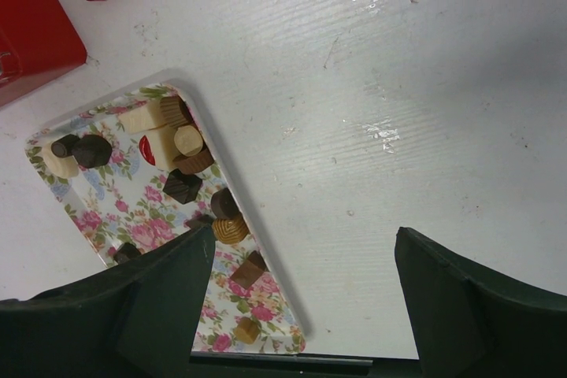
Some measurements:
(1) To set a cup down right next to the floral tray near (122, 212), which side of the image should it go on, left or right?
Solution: Left
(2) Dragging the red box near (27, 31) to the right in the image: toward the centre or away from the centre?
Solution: Toward the centre
